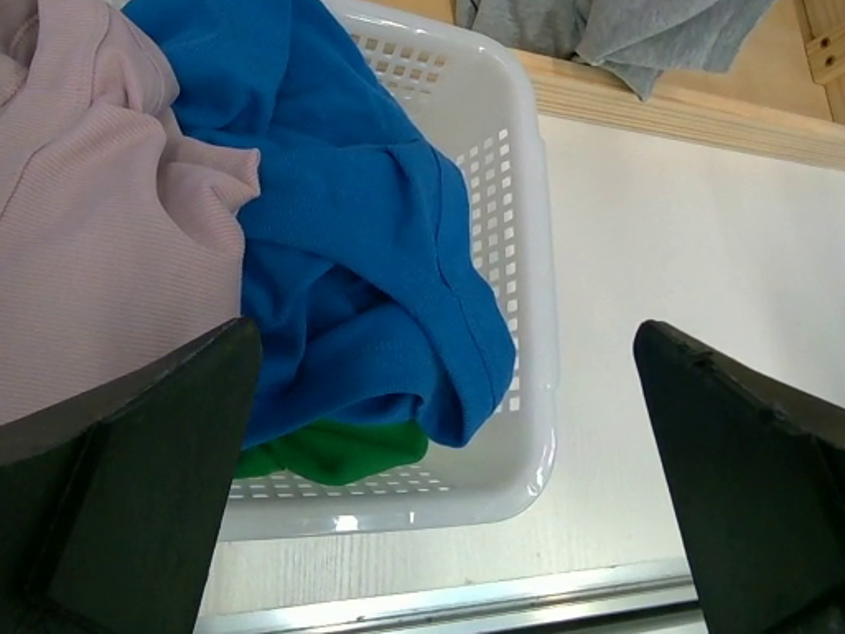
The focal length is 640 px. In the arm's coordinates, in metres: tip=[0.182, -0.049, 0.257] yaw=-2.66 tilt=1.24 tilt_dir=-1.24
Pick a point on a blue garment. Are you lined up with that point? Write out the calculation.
Blue garment: at (343, 208)
Spot straight below the gripper: (328, 391)
Gap right in the picture ≈ -0.002 m
Gap up in the picture ≈ 0.077 m
Picture right, in the arm's axes = (cos(yaw), sin(yaw)) = (cos(-2.66), sin(-2.66)) = (-0.886, -0.463)
Picture up, in the arm's axes = (-sin(yaw), cos(yaw)) = (0.463, -0.886)
Move = gap right × picture right + gap up × picture up = -0.002 × (-0.886, -0.463) + 0.077 × (0.463, -0.886) = (0.037, -0.067) m
Target = tip + move = (0.182, -0.049) + (0.037, -0.067) = (0.219, -0.116) m
Distance to move = √(0.037² + (-0.067)²) = 0.077 m
Lined up (within 0.02 m)? 0.077 ≥ 0.02, so no
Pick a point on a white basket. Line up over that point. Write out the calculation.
White basket: at (527, 190)
Spot straight below the gripper: (328, 391)
Gap right in the picture ≈ 0.106 m
Gap up in the picture ≈ 0.117 m
Picture right, in the arm's axes = (cos(yaw), sin(yaw)) = (cos(-2.66), sin(-2.66)) = (-0.886, -0.463)
Picture up, in the arm's axes = (-sin(yaw), cos(yaw)) = (0.463, -0.886)
Move = gap right × picture right + gap up × picture up = 0.106 × (-0.886, -0.463) + 0.117 × (0.463, -0.886) = (-0.040, -0.153) m
Target = tip + move = (0.182, -0.049) + (-0.040, -0.153) = (0.142, -0.202) m
Distance to move = √((-0.040)² + (-0.153)²) = 0.158 m
Lined up already (within 0.02 m)? 0.158 ≥ 0.02, so no
